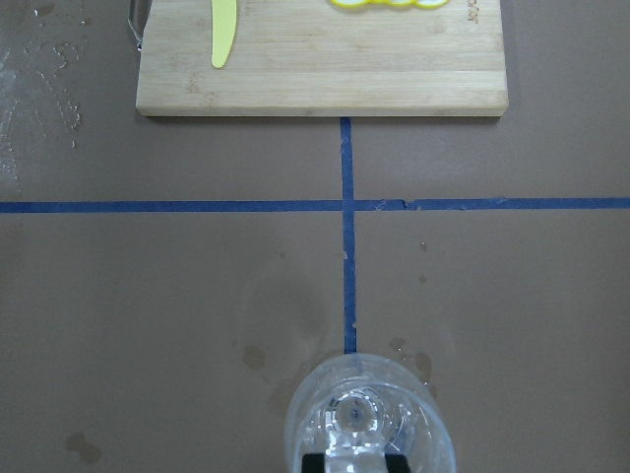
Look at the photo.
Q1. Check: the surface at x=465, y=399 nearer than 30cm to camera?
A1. nope

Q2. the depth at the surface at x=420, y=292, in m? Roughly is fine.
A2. The surface at x=420, y=292 has a depth from the camera of 0.38m.

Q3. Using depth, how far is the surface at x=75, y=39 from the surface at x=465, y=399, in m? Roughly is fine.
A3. Measured in 3D, the distance from the surface at x=75, y=39 to the surface at x=465, y=399 is 0.48m.

